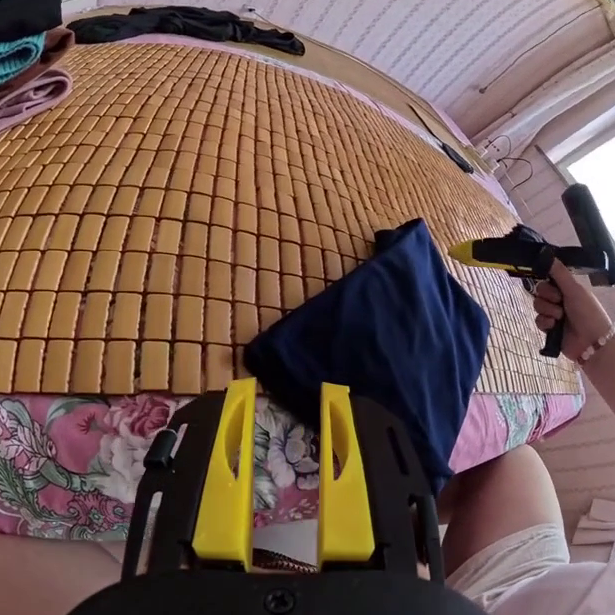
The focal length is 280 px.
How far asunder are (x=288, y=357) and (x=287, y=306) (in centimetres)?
6.9

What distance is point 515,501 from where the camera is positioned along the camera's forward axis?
30.7 cm

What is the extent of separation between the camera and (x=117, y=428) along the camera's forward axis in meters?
0.155

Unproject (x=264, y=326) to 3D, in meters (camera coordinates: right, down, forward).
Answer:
(-0.038, 0.016, 0.251)

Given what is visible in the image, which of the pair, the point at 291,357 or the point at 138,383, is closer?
the point at 138,383

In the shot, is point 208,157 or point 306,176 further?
point 306,176

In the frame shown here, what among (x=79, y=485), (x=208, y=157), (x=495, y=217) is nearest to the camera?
(x=79, y=485)

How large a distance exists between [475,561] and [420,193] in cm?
68.8

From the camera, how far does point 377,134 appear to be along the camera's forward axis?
2.167 feet

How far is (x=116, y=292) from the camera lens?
7.87 inches

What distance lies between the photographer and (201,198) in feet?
0.922

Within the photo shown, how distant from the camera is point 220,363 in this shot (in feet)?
0.690

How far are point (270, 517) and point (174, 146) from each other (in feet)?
1.397

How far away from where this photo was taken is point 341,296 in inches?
10.29

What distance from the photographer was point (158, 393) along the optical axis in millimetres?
179

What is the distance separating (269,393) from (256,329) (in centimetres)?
5.8

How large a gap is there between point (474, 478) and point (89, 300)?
2.054ft

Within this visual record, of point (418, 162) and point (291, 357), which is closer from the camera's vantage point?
point (291, 357)

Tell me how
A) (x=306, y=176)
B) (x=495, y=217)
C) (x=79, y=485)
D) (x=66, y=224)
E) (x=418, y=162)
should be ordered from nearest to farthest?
(x=79, y=485), (x=66, y=224), (x=306, y=176), (x=418, y=162), (x=495, y=217)

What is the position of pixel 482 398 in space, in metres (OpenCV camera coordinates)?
(0.277, 0.126, 0.377)

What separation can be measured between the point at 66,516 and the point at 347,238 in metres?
0.407

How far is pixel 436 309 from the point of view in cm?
34.8

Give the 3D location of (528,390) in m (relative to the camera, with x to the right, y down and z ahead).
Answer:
(0.485, 0.147, 0.488)
